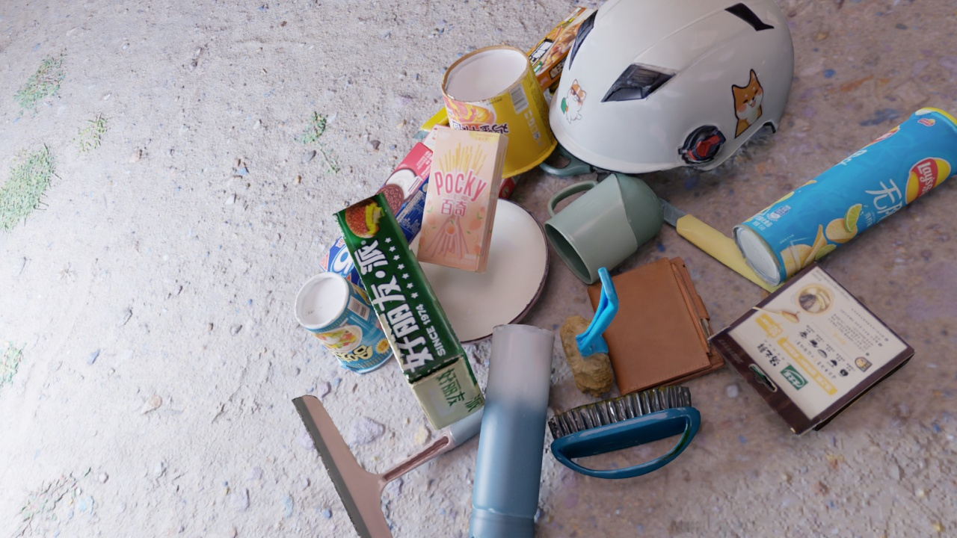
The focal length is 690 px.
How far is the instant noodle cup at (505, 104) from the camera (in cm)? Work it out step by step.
Opposite edges: (471, 51), (521, 174)
True span across the line of sight ~ 16.1 cm
Apparent span = sqrt((521 - 471)**2 + (174 - 51)**2) = 133 px
Depth = focal length * true span / apparent span = 690 * 16.1 / 133 = 83.5 cm
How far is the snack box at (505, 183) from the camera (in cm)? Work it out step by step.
Opposite edges: (422, 130), (512, 193)
True span across the line of sight ~ 14.4 cm
Apparent span = sqrt((512 - 422)**2 + (193 - 130)**2) = 110 px
Depth = focal length * true span / apparent span = 690 * 14.4 / 110 = 90.3 cm
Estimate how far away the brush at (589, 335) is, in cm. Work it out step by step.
Opposite edges: (601, 267), (592, 396)
True span across the line of sight ~ 11.5 cm
Apparent span = sqrt((601 - 592)**2 + (396 - 267)**2) = 129 px
Depth = focal length * true span / apparent span = 690 * 11.5 / 129 = 61.5 cm
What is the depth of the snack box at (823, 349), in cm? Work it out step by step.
Opposite edges: (765, 297), (859, 397)
True span across the line of sight ~ 12.3 cm
Apparent span = sqrt((859 - 765)**2 + (397 - 297)**2) = 137 px
Depth = focal length * true span / apparent span = 690 * 12.3 / 137 = 61.9 cm
